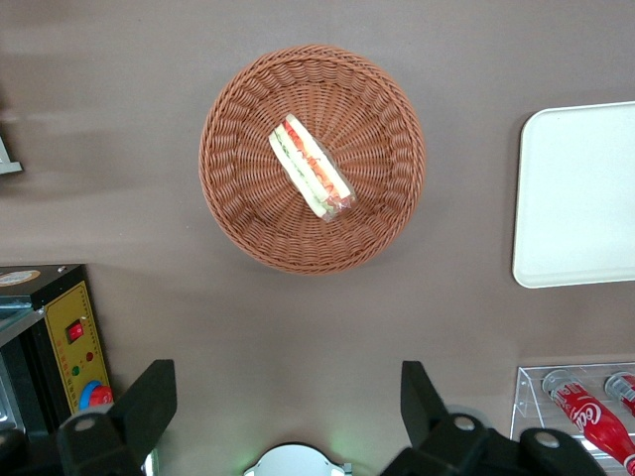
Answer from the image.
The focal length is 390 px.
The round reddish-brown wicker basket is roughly 0.288 m across.
